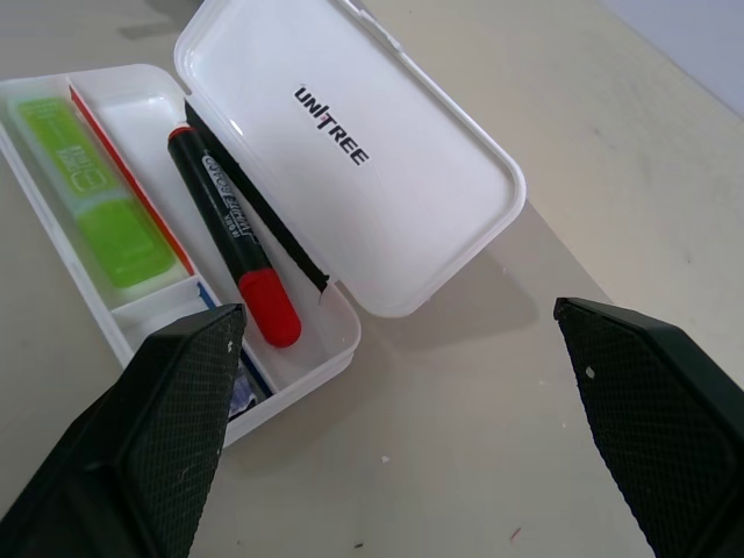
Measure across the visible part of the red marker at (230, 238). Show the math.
True span ≈ 1.6 cm
Edges: (217, 245), (251, 228)
Span in pixels = √((251 − 217)² + (245 − 228)²) = 38 px
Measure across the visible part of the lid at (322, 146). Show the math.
True span ≈ 8.6 cm
Edges: (268, 200), (410, 61)
Span in pixels = √((410 − 268)² + (200 − 61)²) = 199 px
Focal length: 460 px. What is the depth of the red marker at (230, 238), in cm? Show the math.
Distance from the camera = focal length × true span / span in pixels = 460 × 1.6 / 38 = 19.4 cm
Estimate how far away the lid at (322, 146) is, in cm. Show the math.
Distance from the camera = focal length × true span / span in pixels = 460 × 8.6 / 199 = 19.9 cm
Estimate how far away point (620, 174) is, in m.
0.35
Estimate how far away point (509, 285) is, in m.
0.26
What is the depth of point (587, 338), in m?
0.09
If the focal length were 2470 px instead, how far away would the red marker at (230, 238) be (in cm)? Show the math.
Distance from the camera = focal length × true span / span in pixels = 2470 × 1.6 / 38 = 104.0 cm
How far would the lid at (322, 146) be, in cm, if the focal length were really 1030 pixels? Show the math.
Distance from the camera = focal length × true span / span in pixels = 1030 × 8.6 / 199 = 44.5 cm
